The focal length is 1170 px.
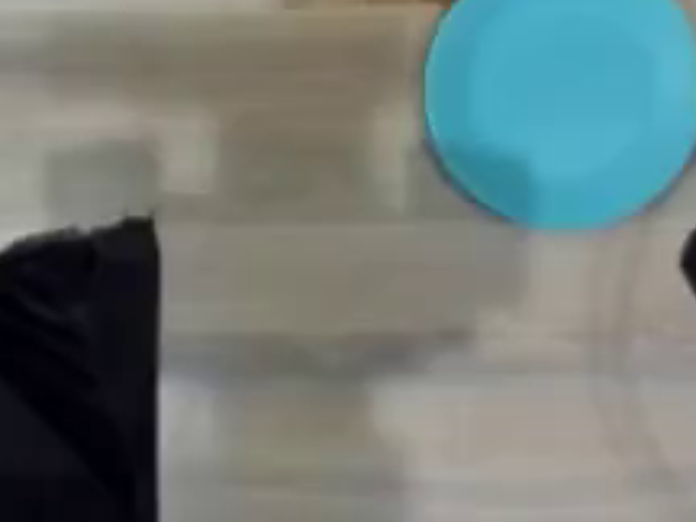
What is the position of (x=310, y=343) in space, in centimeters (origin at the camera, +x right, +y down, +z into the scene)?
(-1.7, 3.4, 50.0)

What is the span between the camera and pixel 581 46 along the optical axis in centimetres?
49.8

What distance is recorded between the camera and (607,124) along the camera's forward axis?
0.503m

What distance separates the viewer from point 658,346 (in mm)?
523

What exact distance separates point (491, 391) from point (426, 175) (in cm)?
9.5

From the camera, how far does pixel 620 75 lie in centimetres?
50.1

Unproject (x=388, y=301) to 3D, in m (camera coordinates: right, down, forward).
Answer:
(0.015, 0.016, 0.503)

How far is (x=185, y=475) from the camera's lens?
19.55 inches

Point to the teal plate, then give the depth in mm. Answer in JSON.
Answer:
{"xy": [562, 91], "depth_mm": 499}

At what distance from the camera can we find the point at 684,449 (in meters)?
0.530

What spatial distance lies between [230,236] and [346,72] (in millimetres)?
84

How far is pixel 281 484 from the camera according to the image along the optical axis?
1.656 ft

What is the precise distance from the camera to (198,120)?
0.481m

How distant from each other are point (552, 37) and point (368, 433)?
0.181m

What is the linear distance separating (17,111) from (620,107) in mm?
248
